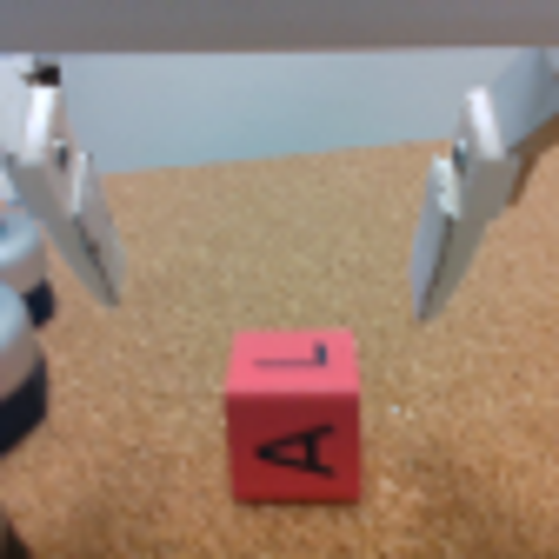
Give the depth of the point at (356,542) relative to the camera.
A. 370 millimeters B. 255 millimeters C. 176 millimeters D. 536 millimeters

C

Give the depth of the point at (202,429) relative to the camera.
A. 349 millimeters B. 218 millimeters C. 892 millimeters D. 558 millimeters

B

Give the depth of the point at (229,309) relative to the camera.
A. 164 millimeters B. 287 millimeters

B

Give the depth of the point at (369,382) relative to the camera.
A. 120 millimeters B. 237 millimeters

B

Give the depth of the point at (296,322) relative to the camera.
A. 850 millimeters B. 275 millimeters C. 483 millimeters D. 156 millimeters

B

Give the depth of the point at (482,449) relative to the camera.
A. 71 millimeters B. 204 millimeters C. 42 millimeters D. 121 millimeters

B

If I'm looking through this camera, how far away is the point at (136,342)?
A. 266 millimeters B. 449 millimeters C. 157 millimeters D. 759 millimeters

A

